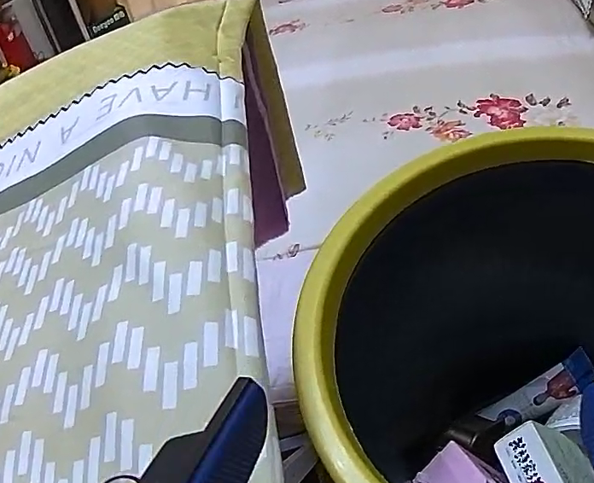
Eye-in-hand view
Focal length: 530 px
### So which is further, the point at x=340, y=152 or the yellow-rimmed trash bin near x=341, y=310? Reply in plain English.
Probably the point at x=340, y=152.

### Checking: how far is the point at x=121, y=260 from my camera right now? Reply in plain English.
The point at x=121, y=260 sits about 20.2 cm away.

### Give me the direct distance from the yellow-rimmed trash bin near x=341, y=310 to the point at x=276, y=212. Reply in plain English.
approx 37.4 cm

